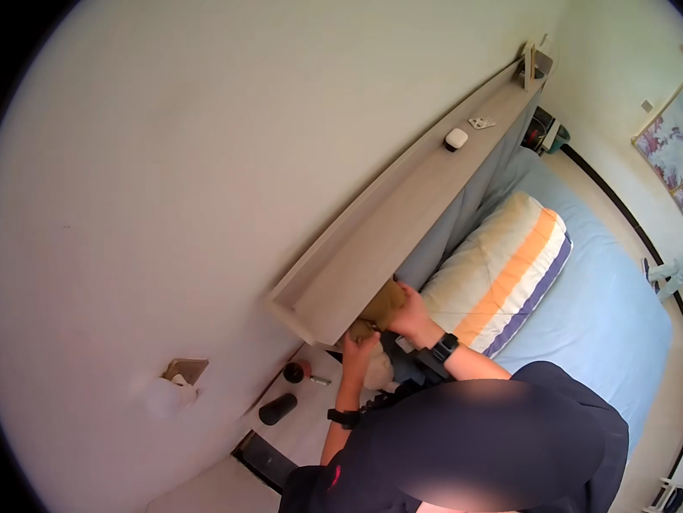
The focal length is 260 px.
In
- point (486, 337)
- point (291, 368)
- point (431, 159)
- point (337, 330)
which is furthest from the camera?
point (291, 368)

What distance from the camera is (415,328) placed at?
0.458 m

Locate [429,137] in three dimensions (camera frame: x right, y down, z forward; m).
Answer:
(0.205, -0.294, 0.565)

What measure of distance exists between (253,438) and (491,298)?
4.631 feet

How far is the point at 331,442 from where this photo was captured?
0.390 metres

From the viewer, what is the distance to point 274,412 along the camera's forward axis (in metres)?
0.658

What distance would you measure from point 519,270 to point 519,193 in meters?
0.362

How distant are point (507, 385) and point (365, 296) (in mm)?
301

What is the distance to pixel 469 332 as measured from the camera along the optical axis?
0.706 meters

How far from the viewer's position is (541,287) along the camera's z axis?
765mm

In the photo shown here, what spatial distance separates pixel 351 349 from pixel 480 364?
0.791 feet

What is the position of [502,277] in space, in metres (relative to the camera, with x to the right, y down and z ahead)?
(0.538, 0.066, 0.762)

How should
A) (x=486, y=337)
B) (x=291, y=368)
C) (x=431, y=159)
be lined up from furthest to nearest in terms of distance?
(x=291, y=368)
(x=486, y=337)
(x=431, y=159)

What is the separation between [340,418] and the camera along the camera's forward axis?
1.343 ft

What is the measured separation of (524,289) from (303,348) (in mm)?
838

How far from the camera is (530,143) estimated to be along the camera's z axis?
45.42 inches

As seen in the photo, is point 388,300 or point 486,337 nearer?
point 388,300

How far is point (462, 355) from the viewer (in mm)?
407

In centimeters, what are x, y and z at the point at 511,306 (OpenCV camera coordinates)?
(57.7, 16.5, 74.6)

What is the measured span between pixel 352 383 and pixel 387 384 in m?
0.419

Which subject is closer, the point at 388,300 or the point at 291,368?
the point at 388,300

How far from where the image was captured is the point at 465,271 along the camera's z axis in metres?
0.776
